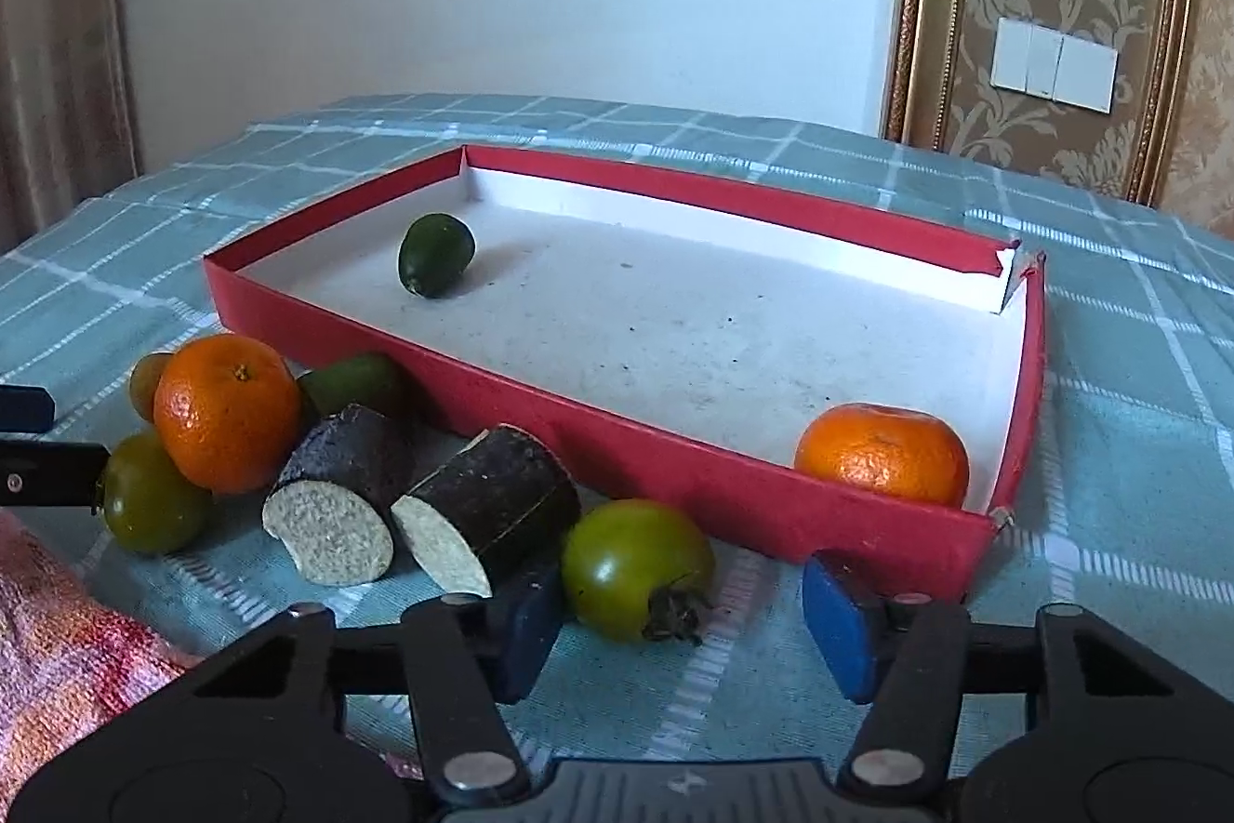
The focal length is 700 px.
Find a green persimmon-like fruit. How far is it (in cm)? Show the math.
Location: (637, 566)
Endpoints: (561, 570), (715, 570)
Apparent size = 715 - 561 = 154 px
Physical size ≈ 3.3 cm
Distance from the camera = focal length * physical size / apparent size = 700 * 3.3 / 154 = 15.0 cm
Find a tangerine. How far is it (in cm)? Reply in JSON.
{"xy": [883, 455], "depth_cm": 16.3}
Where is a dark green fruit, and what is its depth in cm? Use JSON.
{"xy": [437, 255], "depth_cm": 27.5}
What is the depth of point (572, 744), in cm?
13.2
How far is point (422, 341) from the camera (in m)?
0.256
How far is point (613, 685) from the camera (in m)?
0.145
